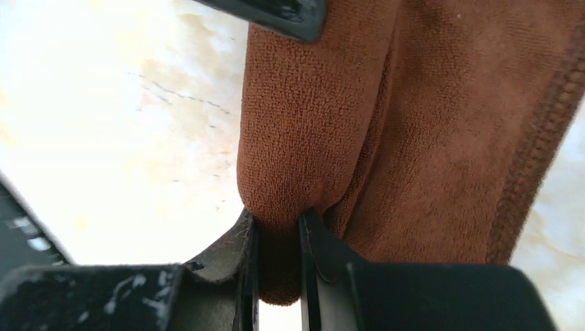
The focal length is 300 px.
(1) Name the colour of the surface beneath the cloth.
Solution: The surface is a pale, creamy white with faint brownish markings.
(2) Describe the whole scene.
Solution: A black gripper at the bottom of the view is pinching a fold of brown cloth. The cloth lies on a pale surface with faint marbled markings, and another dark object touches it near the top. A blurry dark object is also visible at the left edge.
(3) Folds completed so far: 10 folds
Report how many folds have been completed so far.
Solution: 10 folds
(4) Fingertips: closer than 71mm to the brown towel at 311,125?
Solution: yes
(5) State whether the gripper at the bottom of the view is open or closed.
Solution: Mostly closed, pinching fabric
